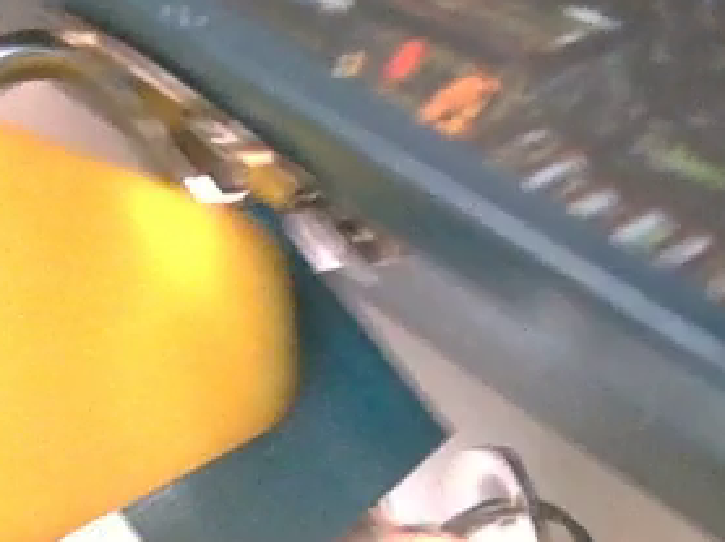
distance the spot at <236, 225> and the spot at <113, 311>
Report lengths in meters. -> About 0.013 metres
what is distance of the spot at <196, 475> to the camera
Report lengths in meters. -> About 0.080 metres
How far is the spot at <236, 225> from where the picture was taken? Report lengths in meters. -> About 0.076 metres
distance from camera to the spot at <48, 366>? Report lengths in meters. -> About 0.063 metres
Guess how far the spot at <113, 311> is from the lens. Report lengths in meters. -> About 0.067 metres
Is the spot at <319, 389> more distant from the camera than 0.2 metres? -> No
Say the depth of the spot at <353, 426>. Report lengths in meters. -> About 0.081 metres
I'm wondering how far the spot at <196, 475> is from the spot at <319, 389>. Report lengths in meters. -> About 0.011 metres
